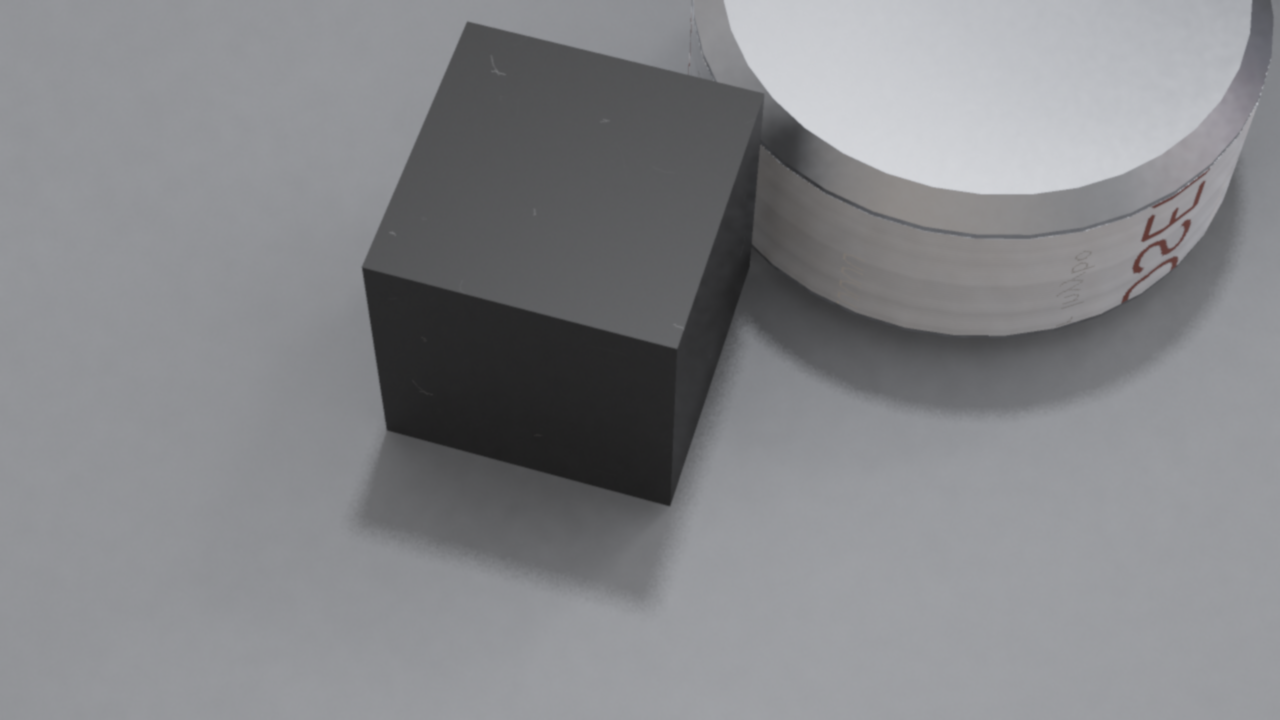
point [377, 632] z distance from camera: 0.348m
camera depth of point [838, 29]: 0.359m
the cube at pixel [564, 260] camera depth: 0.329m
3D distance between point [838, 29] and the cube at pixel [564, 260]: 0.060m
